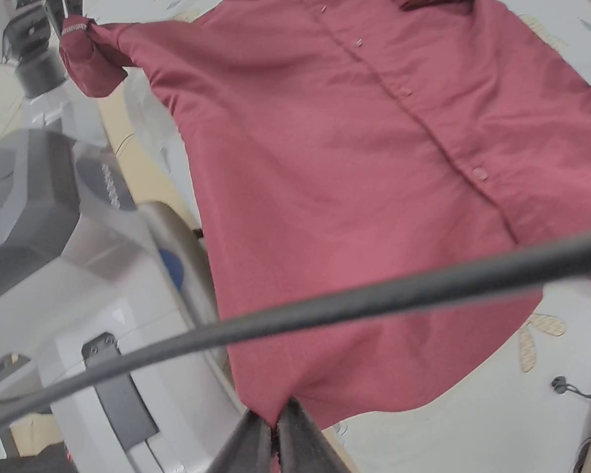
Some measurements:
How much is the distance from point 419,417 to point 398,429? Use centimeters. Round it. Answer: I'd say 2 centimeters.
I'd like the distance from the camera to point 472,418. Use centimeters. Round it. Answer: 14 centimeters, roughly.
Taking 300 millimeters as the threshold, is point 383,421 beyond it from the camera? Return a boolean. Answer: False
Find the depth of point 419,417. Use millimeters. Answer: Looks like 151 millimeters.
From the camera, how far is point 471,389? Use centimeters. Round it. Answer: Depth: 15 centimeters.
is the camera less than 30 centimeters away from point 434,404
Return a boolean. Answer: True
